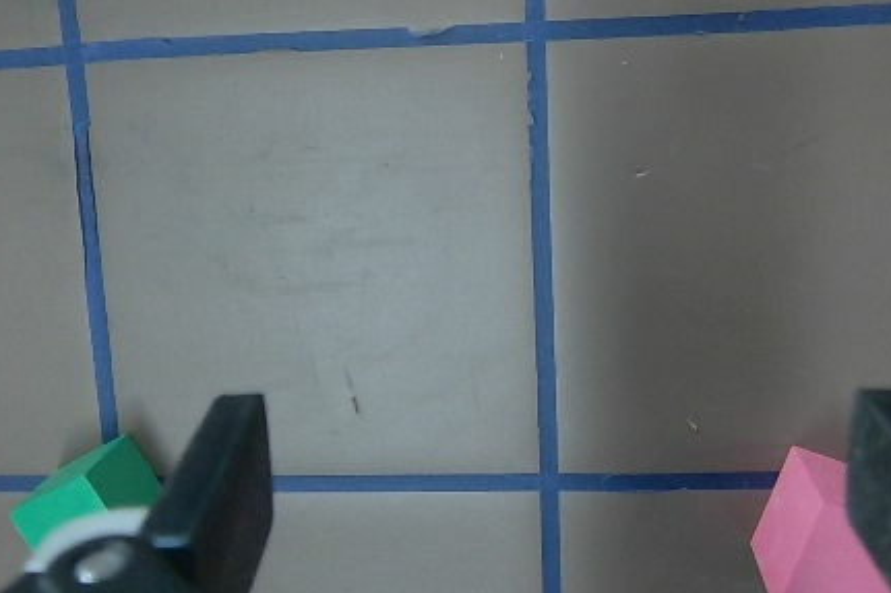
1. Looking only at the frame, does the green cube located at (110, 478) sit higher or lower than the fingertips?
lower
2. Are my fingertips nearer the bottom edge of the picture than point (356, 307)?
yes
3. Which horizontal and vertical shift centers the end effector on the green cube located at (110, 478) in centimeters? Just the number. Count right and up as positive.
[-21.5, -18.6]
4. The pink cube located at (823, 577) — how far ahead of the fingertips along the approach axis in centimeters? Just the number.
25.3
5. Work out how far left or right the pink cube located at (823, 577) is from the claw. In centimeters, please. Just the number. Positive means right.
13.8
